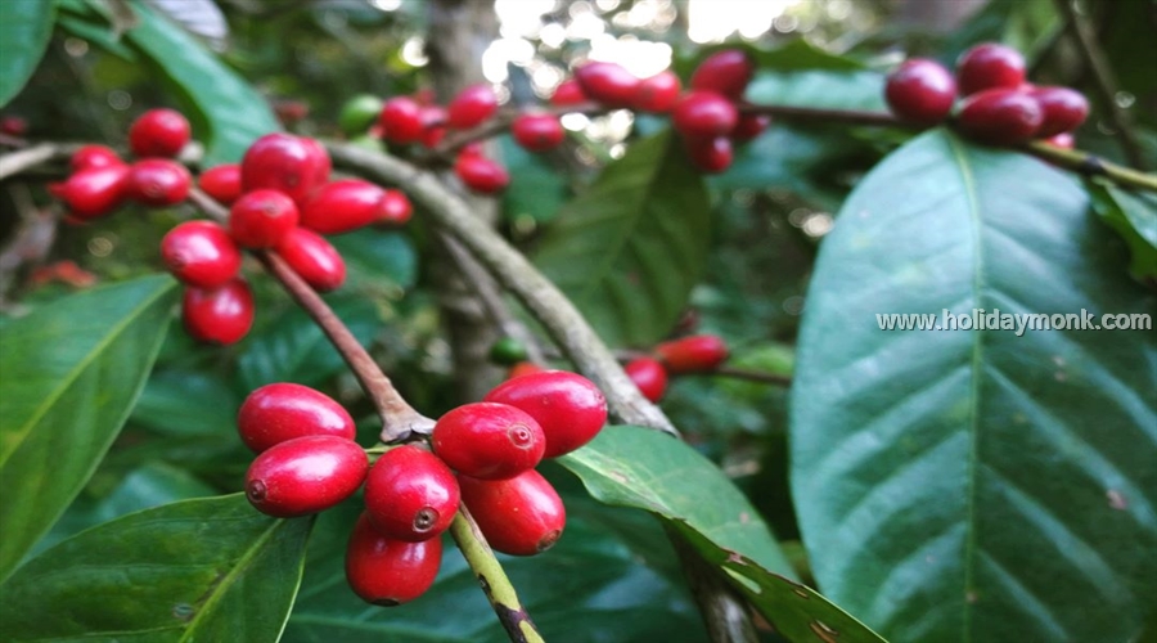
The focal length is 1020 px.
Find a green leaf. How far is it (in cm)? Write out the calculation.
Location: (674, 490)
Endpoints: (584, 446), (789, 565)
Size in the image = sqrt((789 - 584)**2 + (565 - 446)**2) = 237 px
Actual size ~ 3.4 cm
Depth = focal length * actual size / size in the image = 1020 * 3.4 / 237 = 14.6 cm
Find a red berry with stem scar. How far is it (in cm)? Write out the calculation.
Location: (291, 416)
Endpoints: (237, 417), (351, 417)
Size in the image = 351 - 237 = 114 px
Actual size ~ 1.5 cm
Depth = focal length * actual size / size in the image = 1020 * 1.5 / 114 = 13.4 cm
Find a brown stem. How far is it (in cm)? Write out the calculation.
Location: (513, 280)
Endpoints: (331, 144), (678, 432)
Size in the image = sqrt((678 - 331)**2 + (432 - 144)**2) = 451 px
Actual size ~ 8.1 cm
Depth = focal length * actual size / size in the image = 1020 * 8.1 / 451 = 18.3 cm
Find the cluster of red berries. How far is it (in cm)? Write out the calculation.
Location: (421, 473)
Endpoints: (246, 486), (593, 437)
Size in the image = sqrt((593 - 246)**2 + (486 - 437)**2) = 350 px
Actual size ~ 4.3 cm
Depth = focal length * actual size / size in the image = 1020 * 4.3 / 350 = 12.5 cm
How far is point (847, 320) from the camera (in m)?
0.174
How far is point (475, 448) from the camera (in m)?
0.119
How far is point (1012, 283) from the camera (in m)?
0.179
